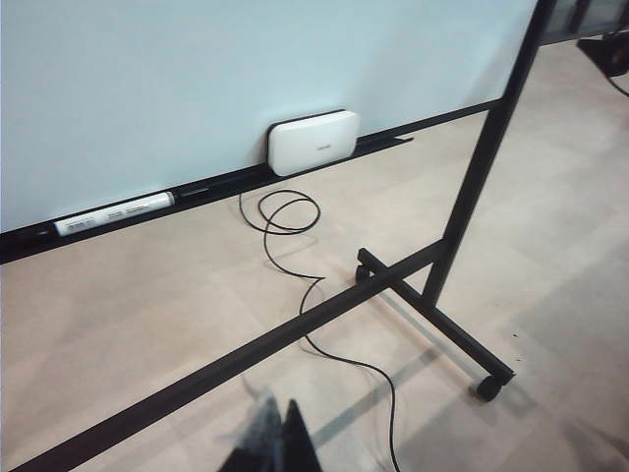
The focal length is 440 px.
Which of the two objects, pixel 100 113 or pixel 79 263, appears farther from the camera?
pixel 79 263

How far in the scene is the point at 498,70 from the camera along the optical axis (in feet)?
2.498

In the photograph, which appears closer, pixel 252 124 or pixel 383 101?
pixel 252 124

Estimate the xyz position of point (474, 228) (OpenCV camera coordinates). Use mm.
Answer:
(567, -32, 1677)

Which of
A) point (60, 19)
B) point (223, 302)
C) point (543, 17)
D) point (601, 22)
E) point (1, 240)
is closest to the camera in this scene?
point (60, 19)

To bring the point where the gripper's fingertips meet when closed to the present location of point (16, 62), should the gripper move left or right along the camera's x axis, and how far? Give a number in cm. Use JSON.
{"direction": "left", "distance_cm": 21.8}

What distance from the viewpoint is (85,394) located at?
1.016m

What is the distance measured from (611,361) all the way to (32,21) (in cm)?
146.0

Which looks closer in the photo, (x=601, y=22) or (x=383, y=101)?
(x=383, y=101)

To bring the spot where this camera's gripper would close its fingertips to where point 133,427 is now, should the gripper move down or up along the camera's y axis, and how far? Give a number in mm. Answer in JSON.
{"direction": "down", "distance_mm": 241}

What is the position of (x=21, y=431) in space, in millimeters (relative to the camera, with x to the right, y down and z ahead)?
(-636, 409, 937)

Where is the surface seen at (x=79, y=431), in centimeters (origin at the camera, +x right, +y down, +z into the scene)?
(-51.8, 41.2, 95.1)

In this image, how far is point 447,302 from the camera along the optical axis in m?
1.360

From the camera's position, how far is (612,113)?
2776 millimetres

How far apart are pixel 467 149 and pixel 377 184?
623 millimetres

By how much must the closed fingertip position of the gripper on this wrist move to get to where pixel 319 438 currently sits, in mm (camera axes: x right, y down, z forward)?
(2, 407, 897)

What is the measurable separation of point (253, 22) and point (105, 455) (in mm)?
900

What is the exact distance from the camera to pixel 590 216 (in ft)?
5.965

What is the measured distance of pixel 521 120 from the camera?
253.8 cm

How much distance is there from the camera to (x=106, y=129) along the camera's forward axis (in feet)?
1.308

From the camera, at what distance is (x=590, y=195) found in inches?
77.06

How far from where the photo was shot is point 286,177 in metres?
0.537

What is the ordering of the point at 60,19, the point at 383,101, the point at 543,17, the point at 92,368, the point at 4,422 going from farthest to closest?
the point at 92,368
the point at 4,422
the point at 543,17
the point at 383,101
the point at 60,19

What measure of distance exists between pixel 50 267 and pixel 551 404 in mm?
1413

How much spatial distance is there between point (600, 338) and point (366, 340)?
0.696 metres

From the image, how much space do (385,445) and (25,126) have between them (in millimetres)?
922

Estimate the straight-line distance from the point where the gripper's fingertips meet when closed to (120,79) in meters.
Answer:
0.373
